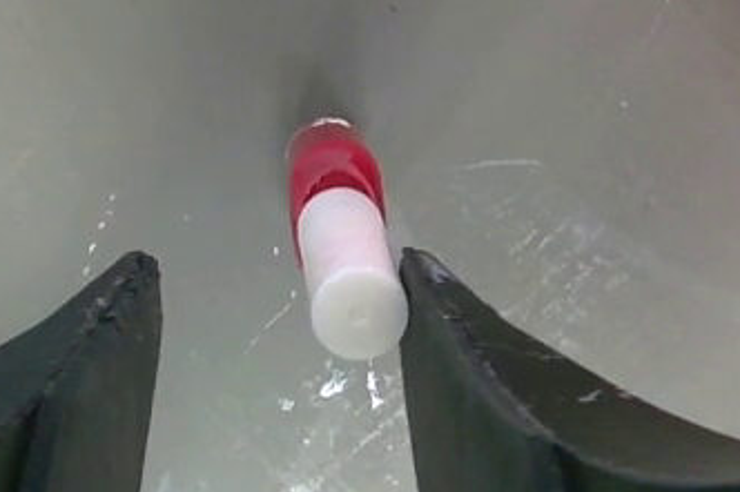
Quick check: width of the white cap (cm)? Just about 1.4 cm.
